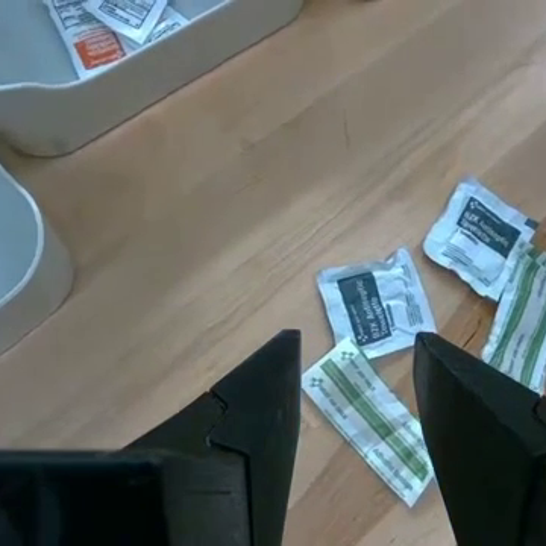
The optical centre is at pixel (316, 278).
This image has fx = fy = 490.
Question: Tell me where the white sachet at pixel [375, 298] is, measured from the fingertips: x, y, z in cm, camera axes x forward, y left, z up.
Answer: (14.8, -2.1, 0.8)

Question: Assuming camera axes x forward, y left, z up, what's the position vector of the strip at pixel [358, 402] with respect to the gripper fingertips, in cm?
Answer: (13.8, -1.2, -4.4)

